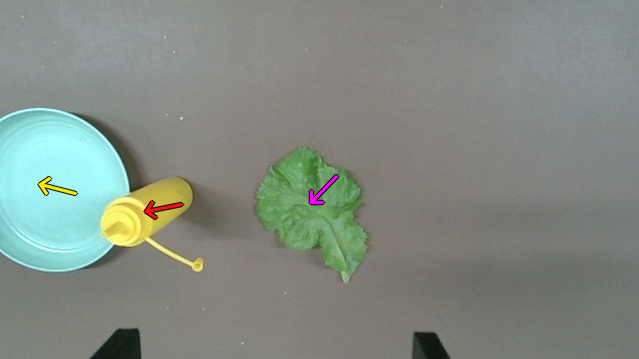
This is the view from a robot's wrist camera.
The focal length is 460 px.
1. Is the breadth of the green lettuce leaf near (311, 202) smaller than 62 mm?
nope
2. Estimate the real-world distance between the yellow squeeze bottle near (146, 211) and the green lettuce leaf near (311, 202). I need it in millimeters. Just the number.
199
